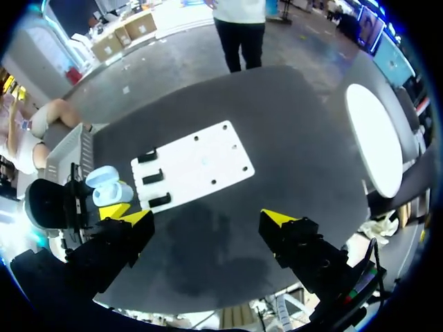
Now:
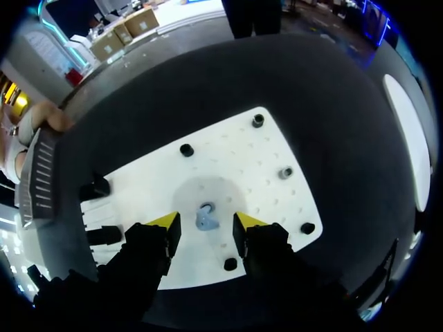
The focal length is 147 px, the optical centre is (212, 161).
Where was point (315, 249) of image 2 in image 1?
[254, 182]
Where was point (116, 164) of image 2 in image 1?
[161, 146]
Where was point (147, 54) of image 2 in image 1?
[146, 59]
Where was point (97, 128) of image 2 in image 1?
[142, 127]
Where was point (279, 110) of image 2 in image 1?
[238, 123]
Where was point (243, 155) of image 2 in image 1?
[220, 142]
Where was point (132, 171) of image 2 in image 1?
[172, 149]
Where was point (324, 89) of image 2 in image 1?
[267, 110]
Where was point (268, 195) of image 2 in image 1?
[230, 157]
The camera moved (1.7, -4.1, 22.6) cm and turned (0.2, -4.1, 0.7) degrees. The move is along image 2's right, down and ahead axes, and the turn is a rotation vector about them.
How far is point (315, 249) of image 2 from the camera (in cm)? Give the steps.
In image 1: (254, 182)
Lens distortion: too large to triangulate
Depth ~ 10.4 cm
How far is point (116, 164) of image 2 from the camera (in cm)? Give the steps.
In image 1: (161, 146)
Lens distortion: too large to triangulate
Depth ~ 16.8 cm
